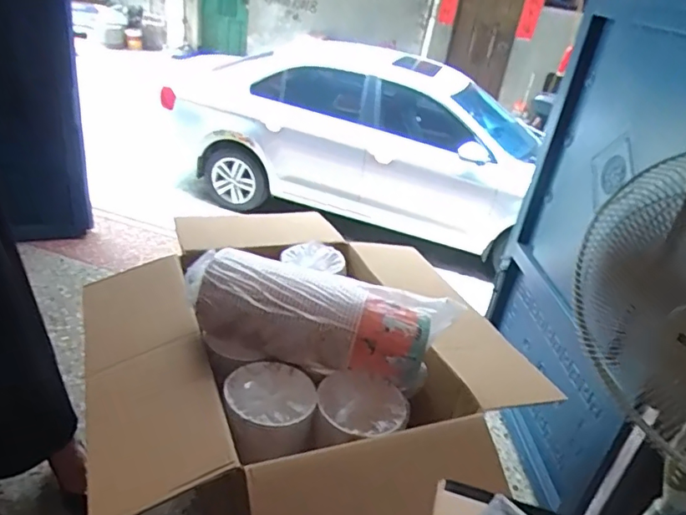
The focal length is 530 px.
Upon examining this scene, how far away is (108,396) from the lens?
1.01 metres

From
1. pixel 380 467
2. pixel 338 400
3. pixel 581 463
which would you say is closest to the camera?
pixel 380 467

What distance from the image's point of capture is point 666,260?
3.402 ft

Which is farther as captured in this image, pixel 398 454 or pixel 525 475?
pixel 525 475

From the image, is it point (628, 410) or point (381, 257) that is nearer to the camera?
point (628, 410)

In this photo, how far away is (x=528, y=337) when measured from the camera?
1604mm

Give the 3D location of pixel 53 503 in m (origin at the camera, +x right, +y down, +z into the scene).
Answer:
(-0.606, 0.514, 1.106)

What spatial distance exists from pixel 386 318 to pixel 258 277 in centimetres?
25.6

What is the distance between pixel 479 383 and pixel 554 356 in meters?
0.51

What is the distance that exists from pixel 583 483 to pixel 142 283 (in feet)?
3.57

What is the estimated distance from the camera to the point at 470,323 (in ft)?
3.40

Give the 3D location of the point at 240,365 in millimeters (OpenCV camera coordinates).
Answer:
(-199, 209, 1023)

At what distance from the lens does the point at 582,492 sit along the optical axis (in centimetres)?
120.1

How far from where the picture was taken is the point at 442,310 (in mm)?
1037

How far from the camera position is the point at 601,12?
144.8 centimetres

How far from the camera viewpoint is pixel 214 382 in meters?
1.05

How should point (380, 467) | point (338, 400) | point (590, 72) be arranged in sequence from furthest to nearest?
point (590, 72)
point (338, 400)
point (380, 467)

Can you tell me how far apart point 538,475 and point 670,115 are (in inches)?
36.90

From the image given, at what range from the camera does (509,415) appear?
159.1 cm

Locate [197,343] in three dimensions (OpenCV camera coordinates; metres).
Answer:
(-0.288, 0.170, 1.049)

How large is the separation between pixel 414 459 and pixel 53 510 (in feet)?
2.56

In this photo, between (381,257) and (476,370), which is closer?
(476,370)

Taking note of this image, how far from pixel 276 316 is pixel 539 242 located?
3.218 feet
